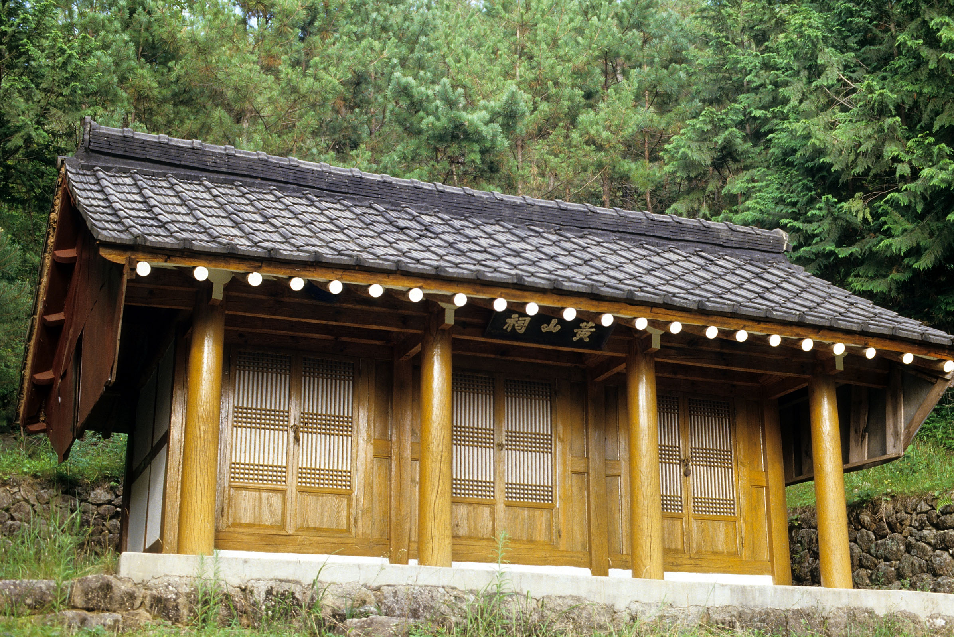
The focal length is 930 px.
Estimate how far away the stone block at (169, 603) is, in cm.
630.1
